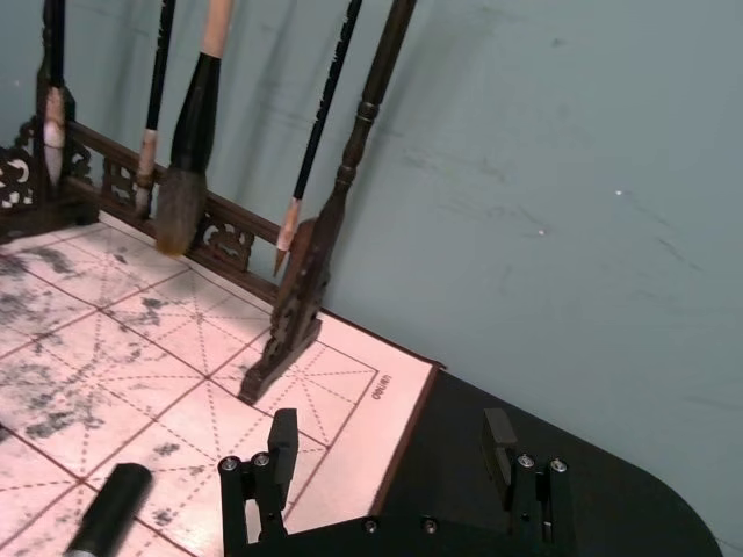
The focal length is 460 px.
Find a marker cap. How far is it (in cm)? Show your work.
Location: (112, 513)
Opposite edges: (91, 505), (132, 526)
Apparent size = √((132 - 91)² + (526 - 505)²) = 46 px
Real size ≈ 2.1 cm
Depth = focal length × real size / apparent size = 460 × 2.1 / 46 = 21.0 cm
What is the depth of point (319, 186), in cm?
41.9
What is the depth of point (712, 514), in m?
0.41
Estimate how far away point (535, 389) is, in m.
0.42
